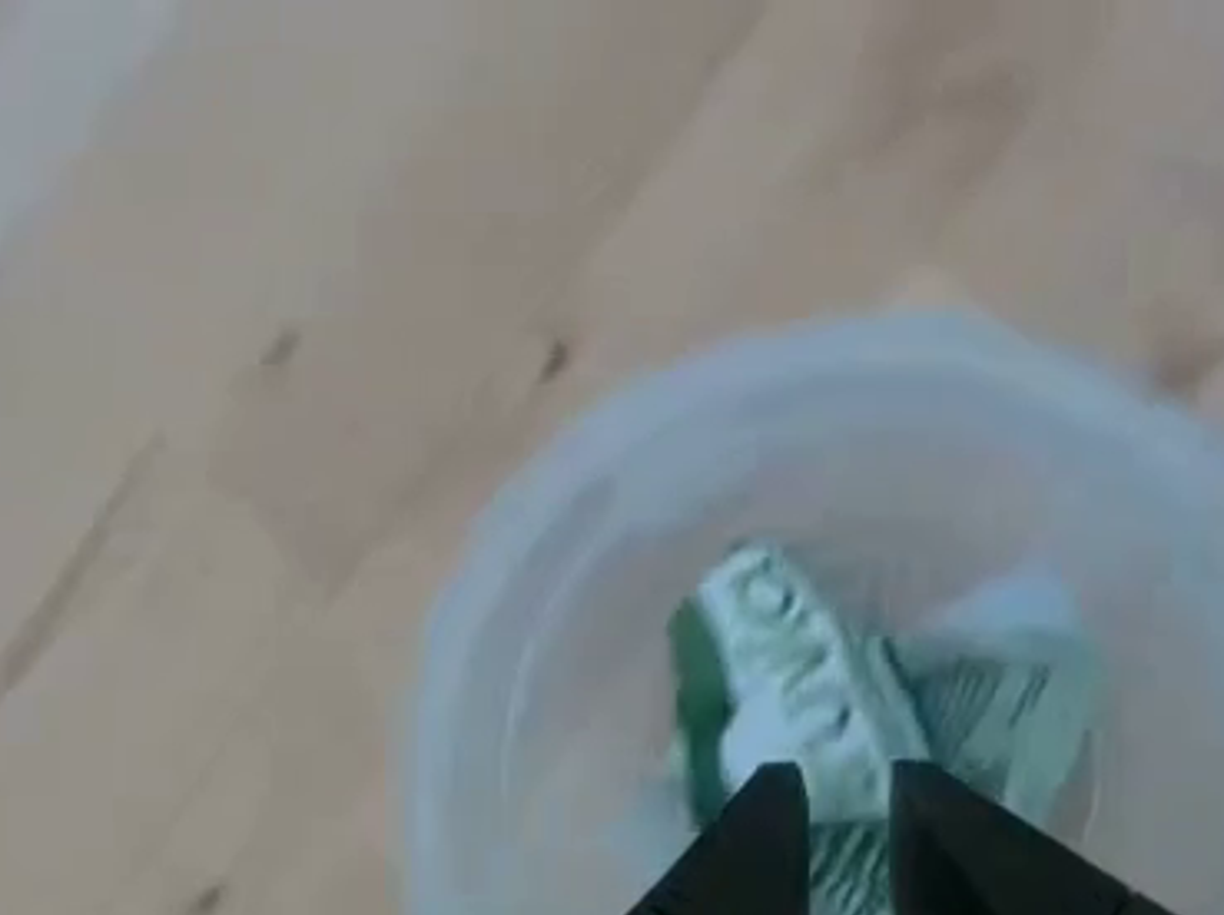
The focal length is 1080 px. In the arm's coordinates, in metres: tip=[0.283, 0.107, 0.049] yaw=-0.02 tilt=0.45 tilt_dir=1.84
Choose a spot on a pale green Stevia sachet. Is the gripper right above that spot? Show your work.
Pale green Stevia sachet: at (791, 677)
Going straight down, the gripper lands at: (852, 767)
Error right in the picture ≈ -0.008 m
Error up in the picture ≈ 0.012 m
Picture right, in the arm's axes = (cos(yaw), sin(yaw)) = (cos(-0.02), sin(-0.02)) = (1.000, -0.020)
Picture up, in the arm's axes = (-sin(yaw), cos(yaw)) = (0.020, 1.000)
Move = error right × picture right + error up × picture up = -0.008 × (1.000, -0.020) + 0.012 × (0.020, 1.000) = (-0.008, 0.012) m
Goal = tip + move = (0.283, 0.107) + (-0.008, 0.012) = (0.275, 0.119) m
Length of the move = √((-0.008)² + 0.012²) = 0.014 m
Lined up (within 0.02 m)? 0.014 < 0.02, so yes
